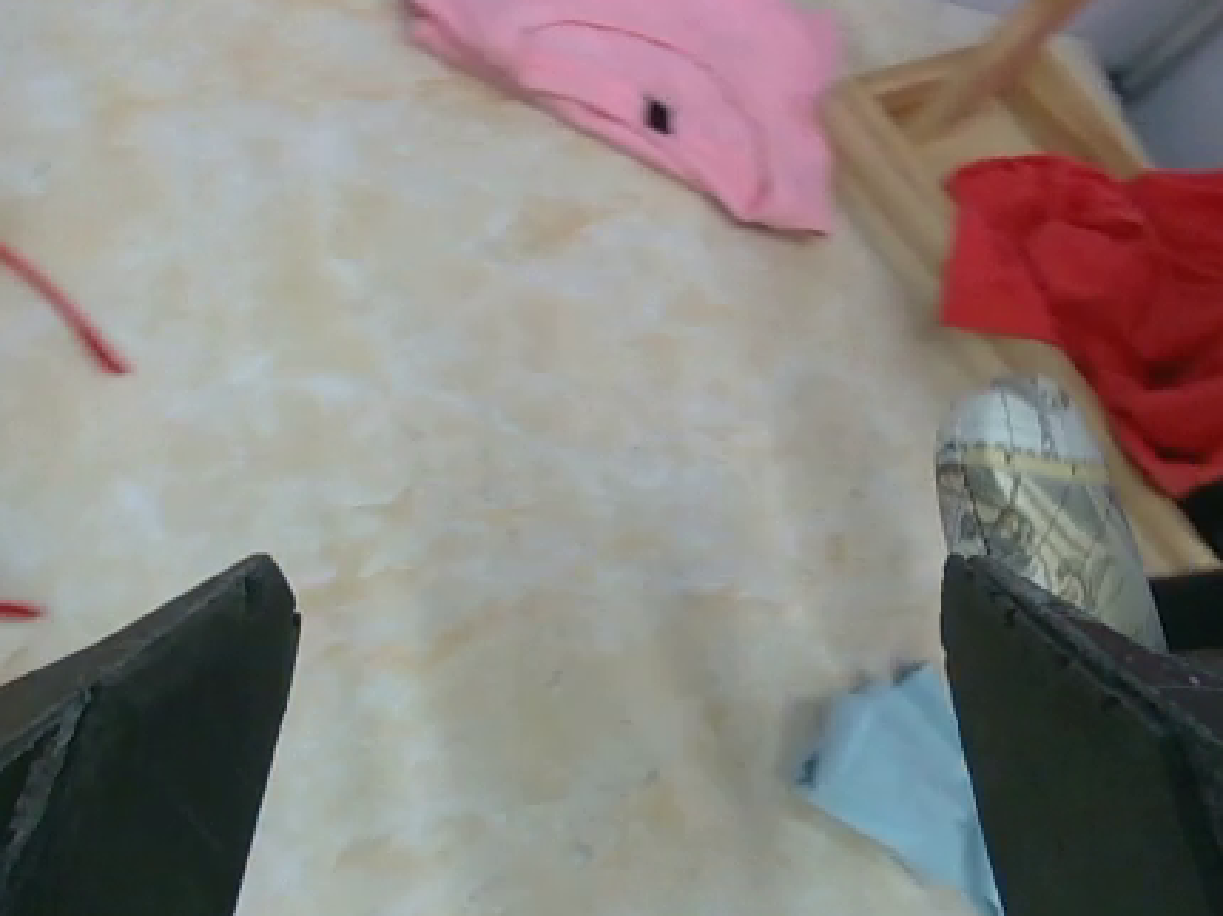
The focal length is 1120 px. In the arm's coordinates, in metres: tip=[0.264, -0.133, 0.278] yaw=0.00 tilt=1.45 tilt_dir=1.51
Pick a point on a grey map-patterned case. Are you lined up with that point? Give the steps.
Grey map-patterned case: at (1045, 504)
Going straight down, the gripper lands at: (267, 906)
Offset right in the image ≈ 0.144 m
Offset up in the image ≈ 0.075 m
Image right, in the arm's axes = (cos(yaw), sin(yaw)) = (cos(0.00), sin(0.00)) = (1.000, 0.000)
Image up, in the arm's axes = (-sin(yaw), cos(yaw)) = (0.000, 1.000)
Move = offset right * image right + offset up * image up = 0.144 * (1.000, 0.000) + 0.075 * (0.000, 1.000) = (0.144, 0.075) m
Goal = tip + move = (0.264, -0.133) + (0.144, 0.075) = (0.408, -0.058) m
Distance to move = sqrt(0.144^2 + 0.075^2) = 0.162 m
Lined up (within 0.02 m)? 0.162 >= 0.02, so no
